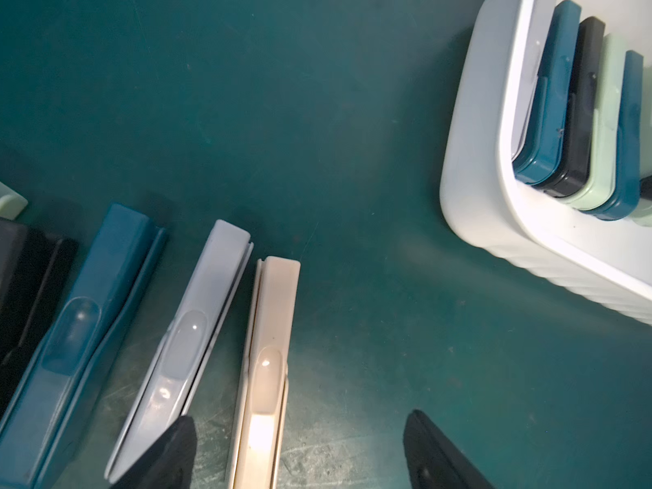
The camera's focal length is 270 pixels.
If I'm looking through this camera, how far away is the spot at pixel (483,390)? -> 23.1 cm
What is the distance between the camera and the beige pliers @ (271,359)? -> 14.4 cm
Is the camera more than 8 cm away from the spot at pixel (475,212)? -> yes
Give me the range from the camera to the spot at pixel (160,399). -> 12.9 cm
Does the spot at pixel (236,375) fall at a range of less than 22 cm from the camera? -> yes
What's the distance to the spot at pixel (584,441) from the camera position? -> 26.2 cm
